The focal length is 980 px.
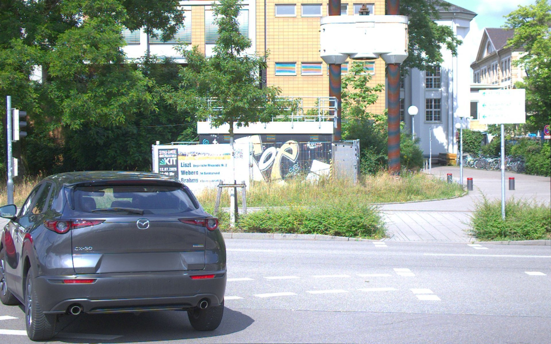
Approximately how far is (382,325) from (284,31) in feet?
172

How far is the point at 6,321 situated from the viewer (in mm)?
10215

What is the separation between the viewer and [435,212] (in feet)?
91.0

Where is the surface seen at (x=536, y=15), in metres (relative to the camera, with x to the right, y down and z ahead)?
(16.03, -9.29, 59.93)

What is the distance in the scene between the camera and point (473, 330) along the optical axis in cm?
936

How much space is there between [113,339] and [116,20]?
28.8 m

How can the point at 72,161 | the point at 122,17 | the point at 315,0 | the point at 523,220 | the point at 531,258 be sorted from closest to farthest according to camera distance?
the point at 531,258
the point at 523,220
the point at 122,17
the point at 72,161
the point at 315,0

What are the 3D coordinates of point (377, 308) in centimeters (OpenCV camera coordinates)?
(117, 156, 1104)

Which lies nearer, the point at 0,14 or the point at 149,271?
the point at 149,271

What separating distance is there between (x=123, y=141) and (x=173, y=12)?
5.78m

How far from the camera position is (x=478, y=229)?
902 inches

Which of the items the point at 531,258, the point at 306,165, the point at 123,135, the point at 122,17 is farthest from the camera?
the point at 123,135

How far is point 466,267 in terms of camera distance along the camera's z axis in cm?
1624

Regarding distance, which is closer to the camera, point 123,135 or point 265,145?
point 265,145

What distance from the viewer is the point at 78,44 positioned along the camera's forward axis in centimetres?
3496

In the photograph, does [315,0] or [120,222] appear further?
[315,0]

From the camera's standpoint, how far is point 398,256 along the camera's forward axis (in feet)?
60.1

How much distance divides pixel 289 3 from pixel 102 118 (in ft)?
92.5

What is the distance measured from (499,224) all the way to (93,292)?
15181 millimetres

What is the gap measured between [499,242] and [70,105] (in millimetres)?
19202

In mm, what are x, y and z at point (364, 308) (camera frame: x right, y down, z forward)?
(1019, 1564, 11062)

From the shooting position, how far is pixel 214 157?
33.4m

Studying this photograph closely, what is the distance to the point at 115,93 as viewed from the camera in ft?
119
